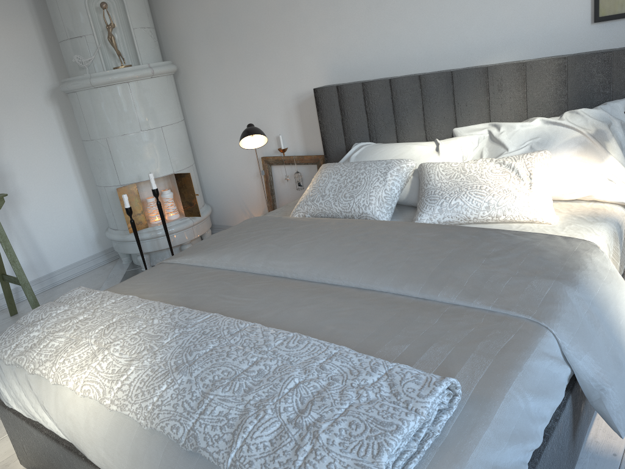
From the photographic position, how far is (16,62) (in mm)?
3581

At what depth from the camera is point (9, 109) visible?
357 centimetres

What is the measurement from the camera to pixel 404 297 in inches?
61.5

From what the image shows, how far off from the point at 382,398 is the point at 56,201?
3477 millimetres

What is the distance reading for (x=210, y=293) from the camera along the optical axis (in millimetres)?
1788

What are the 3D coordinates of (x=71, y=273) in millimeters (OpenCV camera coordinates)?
(-1761, 210, 3948)

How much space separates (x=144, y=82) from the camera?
3460 mm

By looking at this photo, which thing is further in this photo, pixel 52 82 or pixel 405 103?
pixel 52 82

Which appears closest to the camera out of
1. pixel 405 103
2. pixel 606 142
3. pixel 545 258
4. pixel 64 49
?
pixel 545 258

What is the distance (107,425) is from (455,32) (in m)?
2.31

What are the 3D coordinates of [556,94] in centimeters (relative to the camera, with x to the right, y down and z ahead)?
(104, -64, 230)

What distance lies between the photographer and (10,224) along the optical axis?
3630 mm

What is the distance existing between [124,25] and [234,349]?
2883 millimetres

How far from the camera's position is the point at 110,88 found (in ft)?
11.1

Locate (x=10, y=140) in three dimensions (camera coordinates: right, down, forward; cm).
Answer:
(-201, -69, 359)

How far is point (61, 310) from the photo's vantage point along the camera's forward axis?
1.77 metres

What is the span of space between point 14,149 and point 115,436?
3007mm

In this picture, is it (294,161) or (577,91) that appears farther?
(294,161)

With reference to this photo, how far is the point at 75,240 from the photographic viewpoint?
400 cm

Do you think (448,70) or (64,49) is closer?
(448,70)

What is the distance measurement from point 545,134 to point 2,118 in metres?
3.29

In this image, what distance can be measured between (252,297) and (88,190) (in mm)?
2834

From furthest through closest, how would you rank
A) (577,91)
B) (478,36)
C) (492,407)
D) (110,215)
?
1. (110,215)
2. (478,36)
3. (577,91)
4. (492,407)
